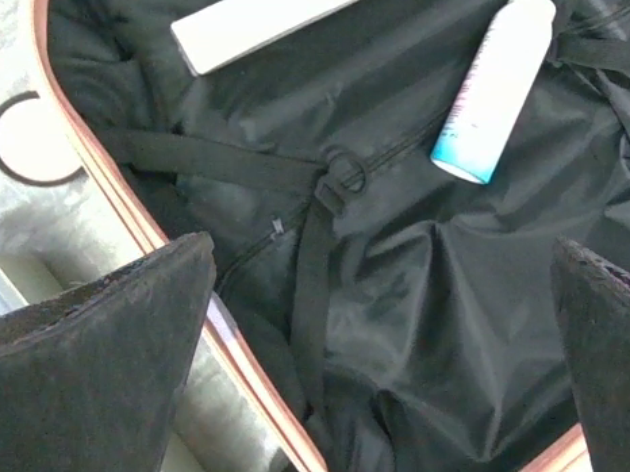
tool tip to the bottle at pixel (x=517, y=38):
0.301 m
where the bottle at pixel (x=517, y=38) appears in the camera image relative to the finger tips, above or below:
above
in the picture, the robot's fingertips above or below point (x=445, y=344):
above
